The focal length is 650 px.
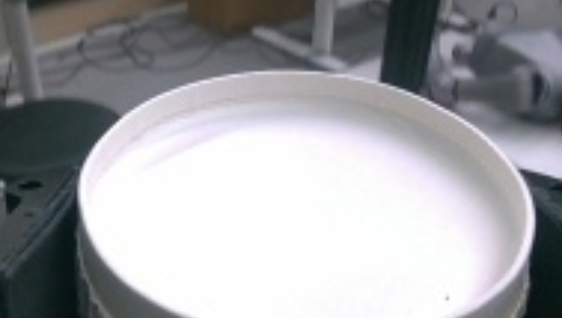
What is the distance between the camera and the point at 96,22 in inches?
105.38

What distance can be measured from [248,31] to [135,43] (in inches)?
18.07

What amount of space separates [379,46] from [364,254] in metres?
2.641

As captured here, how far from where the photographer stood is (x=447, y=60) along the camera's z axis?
7.573ft

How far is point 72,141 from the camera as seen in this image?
1193mm

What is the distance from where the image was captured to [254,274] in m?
0.080

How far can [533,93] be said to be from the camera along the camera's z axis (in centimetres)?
196.8

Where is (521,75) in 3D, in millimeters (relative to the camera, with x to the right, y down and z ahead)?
(690, -237, 1939)

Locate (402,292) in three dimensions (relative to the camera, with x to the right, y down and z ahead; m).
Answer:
(0.015, 0.016, 0.079)

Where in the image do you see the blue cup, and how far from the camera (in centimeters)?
[298,292], 7.8 centimeters

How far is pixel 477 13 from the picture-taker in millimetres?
2940

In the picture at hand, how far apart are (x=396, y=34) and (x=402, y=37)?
15mm

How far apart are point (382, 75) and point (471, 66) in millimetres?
733

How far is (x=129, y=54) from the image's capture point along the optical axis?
248.5 cm

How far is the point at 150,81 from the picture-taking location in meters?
2.297
